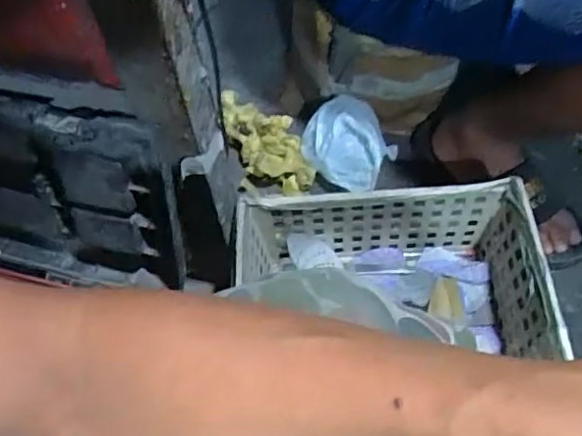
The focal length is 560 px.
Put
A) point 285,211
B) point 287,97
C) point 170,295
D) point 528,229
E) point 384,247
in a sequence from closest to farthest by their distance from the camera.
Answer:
point 170,295 < point 528,229 < point 285,211 < point 384,247 < point 287,97

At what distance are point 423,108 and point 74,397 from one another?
0.707 metres

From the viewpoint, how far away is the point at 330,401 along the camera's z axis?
20.9cm

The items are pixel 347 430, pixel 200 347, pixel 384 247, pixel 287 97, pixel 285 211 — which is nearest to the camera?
pixel 347 430

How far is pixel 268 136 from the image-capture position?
86.0cm

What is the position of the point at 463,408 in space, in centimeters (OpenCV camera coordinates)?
(5.9, 6.6, 19.2)

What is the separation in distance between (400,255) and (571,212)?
22.9 cm

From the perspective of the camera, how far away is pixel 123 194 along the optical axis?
52.8cm

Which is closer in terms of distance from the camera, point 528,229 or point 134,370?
point 134,370

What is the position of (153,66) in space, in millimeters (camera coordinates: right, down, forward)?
(-104, -115, 434)

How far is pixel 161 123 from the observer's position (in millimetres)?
490

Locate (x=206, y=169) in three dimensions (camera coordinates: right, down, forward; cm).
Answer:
(-8.0, -4.7, 54.9)

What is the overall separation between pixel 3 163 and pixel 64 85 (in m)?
0.114

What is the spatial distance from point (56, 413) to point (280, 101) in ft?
2.554

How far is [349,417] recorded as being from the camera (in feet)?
0.668

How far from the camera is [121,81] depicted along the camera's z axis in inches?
18.68

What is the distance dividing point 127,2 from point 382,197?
0.364 meters

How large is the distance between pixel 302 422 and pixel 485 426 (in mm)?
65

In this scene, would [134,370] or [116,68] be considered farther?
[116,68]

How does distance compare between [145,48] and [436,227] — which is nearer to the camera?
[145,48]

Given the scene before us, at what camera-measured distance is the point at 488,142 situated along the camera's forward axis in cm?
72.2

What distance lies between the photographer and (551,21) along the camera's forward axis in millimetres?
476

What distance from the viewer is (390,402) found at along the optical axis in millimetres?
201
